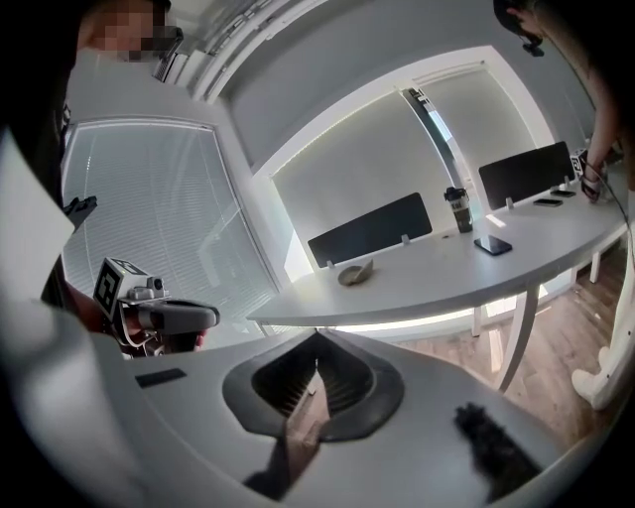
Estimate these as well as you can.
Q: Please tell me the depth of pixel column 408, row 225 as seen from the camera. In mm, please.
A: 765 mm.
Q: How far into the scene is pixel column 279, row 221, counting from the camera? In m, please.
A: 1.317 m.
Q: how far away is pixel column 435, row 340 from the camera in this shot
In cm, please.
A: 82.3 cm.
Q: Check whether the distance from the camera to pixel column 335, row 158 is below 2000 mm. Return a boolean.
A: True
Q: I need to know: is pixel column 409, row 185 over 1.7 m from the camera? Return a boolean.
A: False
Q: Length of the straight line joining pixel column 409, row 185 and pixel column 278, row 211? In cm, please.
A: 109.4 cm.
